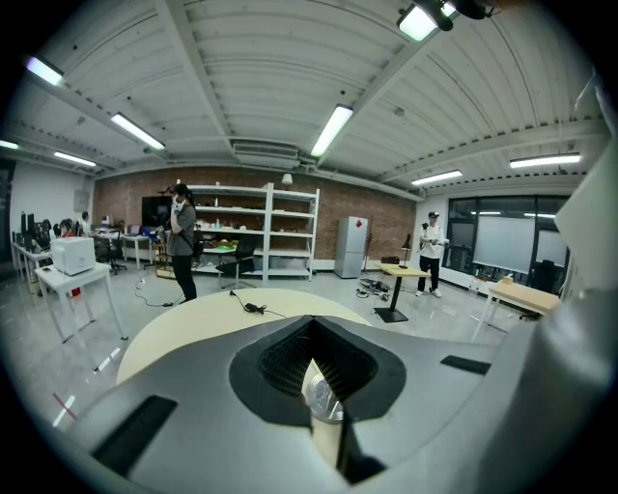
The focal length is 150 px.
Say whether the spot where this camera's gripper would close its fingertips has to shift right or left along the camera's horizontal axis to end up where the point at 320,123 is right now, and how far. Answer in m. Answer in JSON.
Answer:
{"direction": "right", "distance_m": 0.144}

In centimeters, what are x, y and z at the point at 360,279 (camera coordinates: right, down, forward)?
(118.9, 79.6, 329.6)

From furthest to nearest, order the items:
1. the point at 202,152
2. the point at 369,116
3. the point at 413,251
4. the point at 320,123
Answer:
the point at 413,251
the point at 202,152
the point at 320,123
the point at 369,116

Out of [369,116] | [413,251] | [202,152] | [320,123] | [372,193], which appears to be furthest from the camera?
[413,251]

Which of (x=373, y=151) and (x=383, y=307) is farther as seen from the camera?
(x=373, y=151)

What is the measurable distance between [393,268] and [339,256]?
1.765m

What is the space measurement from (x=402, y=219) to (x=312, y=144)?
3.566 metres

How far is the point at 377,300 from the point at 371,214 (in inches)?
97.99

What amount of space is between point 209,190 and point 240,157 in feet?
2.975

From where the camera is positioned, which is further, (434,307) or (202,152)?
(202,152)

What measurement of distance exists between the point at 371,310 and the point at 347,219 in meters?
2.011

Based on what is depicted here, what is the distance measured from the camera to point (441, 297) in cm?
236.6

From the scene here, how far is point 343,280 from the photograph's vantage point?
3.195m

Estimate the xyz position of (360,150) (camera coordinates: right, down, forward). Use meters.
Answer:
(1.015, -1.917, 2.554)

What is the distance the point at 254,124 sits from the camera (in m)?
1.913

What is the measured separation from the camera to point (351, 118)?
1.473 m

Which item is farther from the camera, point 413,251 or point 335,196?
point 413,251

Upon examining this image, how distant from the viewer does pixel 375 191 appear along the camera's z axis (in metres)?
3.835

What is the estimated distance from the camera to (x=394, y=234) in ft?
13.792

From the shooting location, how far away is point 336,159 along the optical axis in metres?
3.077

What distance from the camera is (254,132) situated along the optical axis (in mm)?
2136

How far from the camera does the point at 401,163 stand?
8.942 feet

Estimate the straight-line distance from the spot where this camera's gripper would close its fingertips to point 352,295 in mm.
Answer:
2593

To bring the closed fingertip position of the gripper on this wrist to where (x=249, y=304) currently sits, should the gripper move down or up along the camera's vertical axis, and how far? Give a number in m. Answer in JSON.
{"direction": "down", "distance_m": 0.231}

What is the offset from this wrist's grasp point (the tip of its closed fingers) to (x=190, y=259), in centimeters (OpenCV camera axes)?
(-122.7, 8.3, 113.2)

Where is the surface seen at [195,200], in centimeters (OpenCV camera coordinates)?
(-254.0, -101.1, 266.5)

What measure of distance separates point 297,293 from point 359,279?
2801mm
